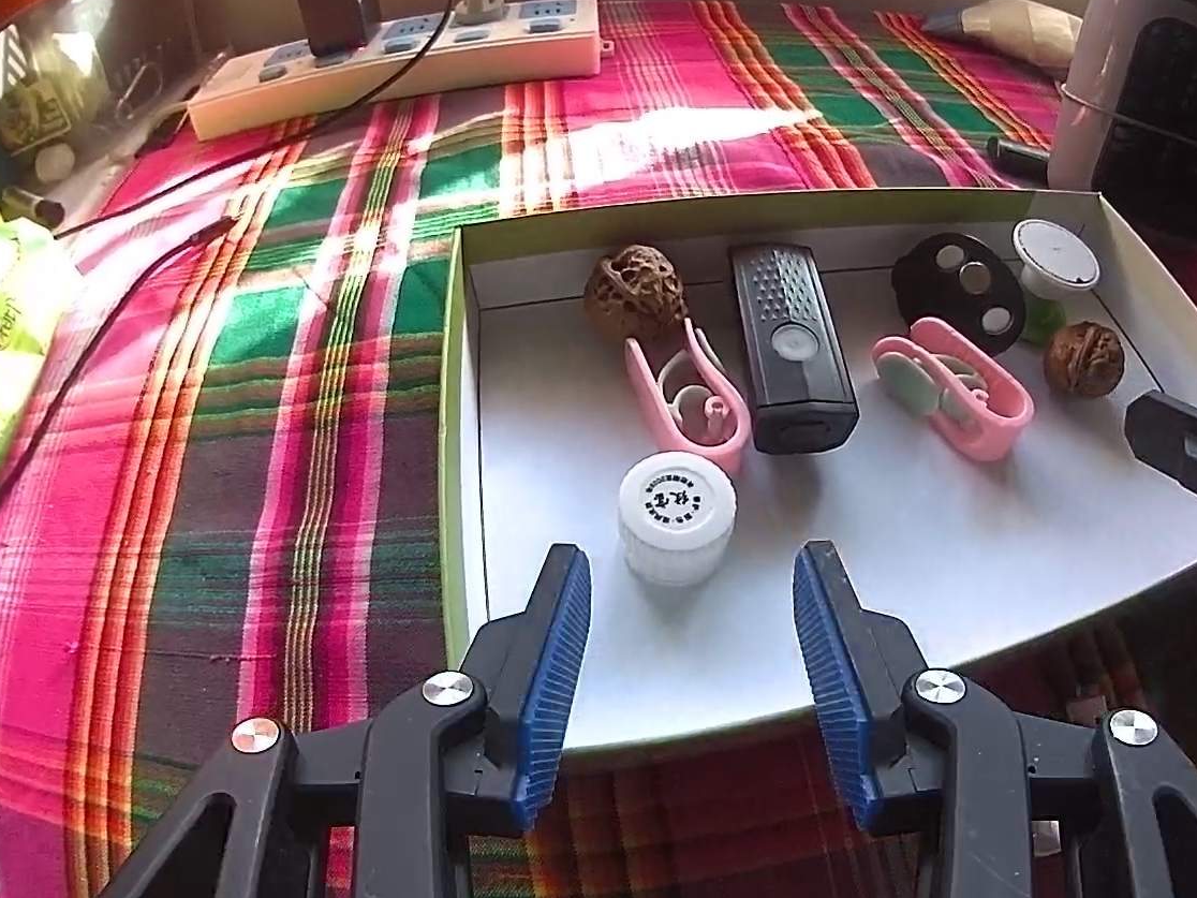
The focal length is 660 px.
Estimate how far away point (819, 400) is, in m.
0.164
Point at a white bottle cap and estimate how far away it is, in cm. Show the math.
Position in the image: (674, 499)
Edge pixels: (676, 453), (676, 586)
Size in the image = 586 - 453 = 133 px
Actual size ≈ 3.1 cm
Distance from the camera = focal length * actual size / size in the image = 660 * 3.1 / 133 = 15.4 cm
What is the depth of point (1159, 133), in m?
0.215
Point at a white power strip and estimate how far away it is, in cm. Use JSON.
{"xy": [542, 39], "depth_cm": 31.1}
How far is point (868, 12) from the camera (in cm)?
44.8
